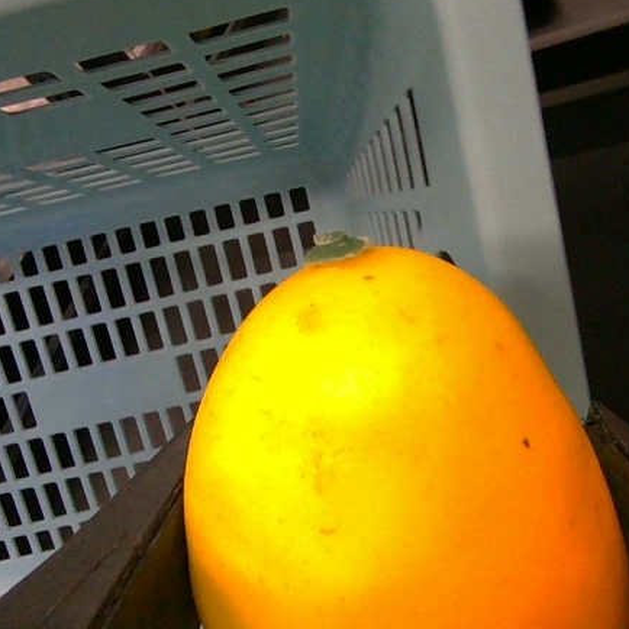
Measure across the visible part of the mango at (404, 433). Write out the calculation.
Actual size: about 5.1 cm
Edge pixels: (193, 433), (584, 433)
Size in pixels = 584 - 193 = 391 px
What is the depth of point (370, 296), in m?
0.072
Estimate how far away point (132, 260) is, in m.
0.311
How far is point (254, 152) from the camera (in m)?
0.270
